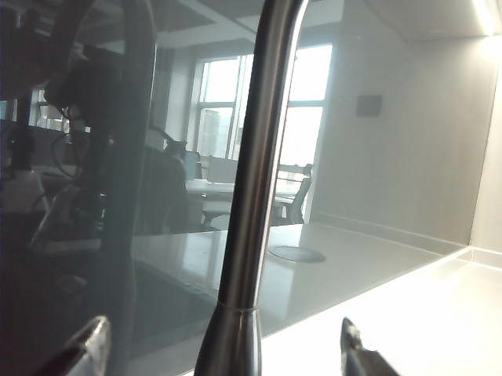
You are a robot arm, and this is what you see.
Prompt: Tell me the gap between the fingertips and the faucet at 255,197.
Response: around 11 centimeters

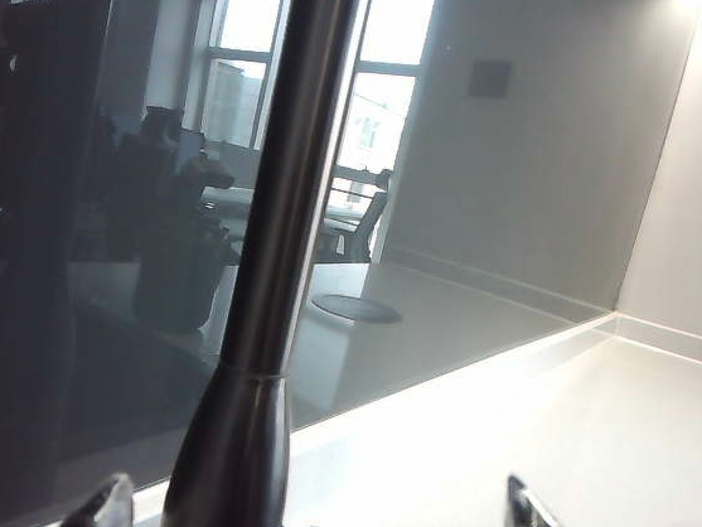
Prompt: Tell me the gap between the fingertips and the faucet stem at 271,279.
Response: around 10 centimeters

